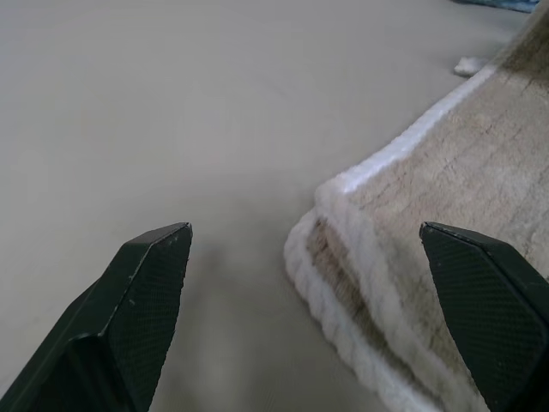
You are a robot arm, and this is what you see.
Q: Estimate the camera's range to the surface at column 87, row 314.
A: Depth: 0.058 m.
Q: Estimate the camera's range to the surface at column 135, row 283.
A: Depth: 0.065 m.
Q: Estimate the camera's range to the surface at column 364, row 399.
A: Depth: 0.098 m.
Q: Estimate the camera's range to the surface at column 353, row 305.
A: Depth: 0.109 m.
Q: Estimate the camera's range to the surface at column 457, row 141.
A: Depth: 0.165 m.
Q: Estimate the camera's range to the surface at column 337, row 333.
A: Depth: 0.106 m.
